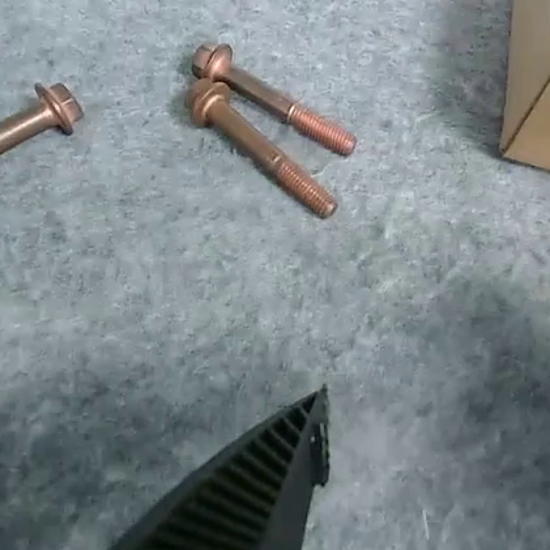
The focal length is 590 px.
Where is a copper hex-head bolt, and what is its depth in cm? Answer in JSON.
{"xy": [209, 98], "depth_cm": 23.6}
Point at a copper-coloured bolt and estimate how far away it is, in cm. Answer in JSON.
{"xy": [212, 59], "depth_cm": 24.4}
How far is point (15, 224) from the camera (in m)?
0.213
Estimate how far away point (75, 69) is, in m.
0.247
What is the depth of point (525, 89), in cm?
25.0
